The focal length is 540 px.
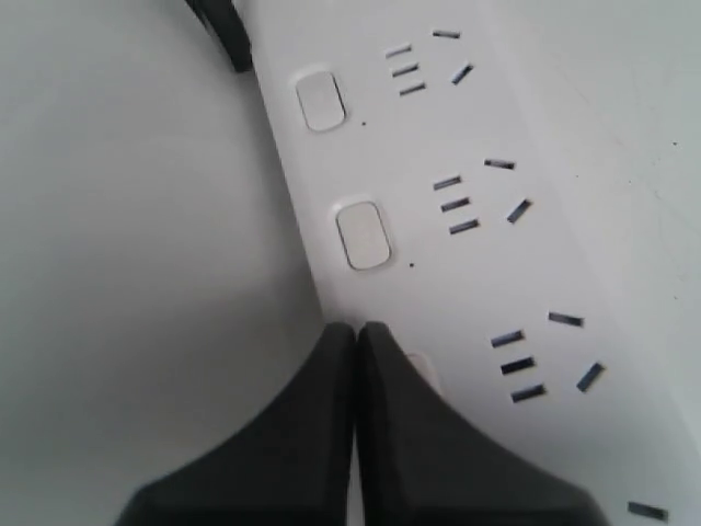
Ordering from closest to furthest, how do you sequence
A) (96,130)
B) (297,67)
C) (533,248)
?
(533,248), (297,67), (96,130)

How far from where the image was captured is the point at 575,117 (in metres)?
0.158

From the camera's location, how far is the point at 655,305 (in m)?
0.143

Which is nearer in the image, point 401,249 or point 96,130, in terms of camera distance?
point 401,249

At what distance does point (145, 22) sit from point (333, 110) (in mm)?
86

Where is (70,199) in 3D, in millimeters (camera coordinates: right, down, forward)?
(-88, -13, 173)

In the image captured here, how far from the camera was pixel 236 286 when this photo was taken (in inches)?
6.24

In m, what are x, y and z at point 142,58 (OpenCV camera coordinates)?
(-0.069, -0.061, 0.182)

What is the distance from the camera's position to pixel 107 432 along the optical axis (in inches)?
6.03

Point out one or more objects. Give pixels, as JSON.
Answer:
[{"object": "half-hidden switch", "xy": [424, 369]}]

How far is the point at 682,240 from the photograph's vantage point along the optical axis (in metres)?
0.146

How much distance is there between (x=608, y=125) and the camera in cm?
15.6

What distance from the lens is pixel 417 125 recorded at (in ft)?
0.462

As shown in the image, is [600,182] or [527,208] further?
[600,182]

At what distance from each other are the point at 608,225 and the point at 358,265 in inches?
2.83

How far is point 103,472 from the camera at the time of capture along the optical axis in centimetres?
15.1

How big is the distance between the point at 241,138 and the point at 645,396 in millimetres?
129

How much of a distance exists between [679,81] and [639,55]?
0.045ft
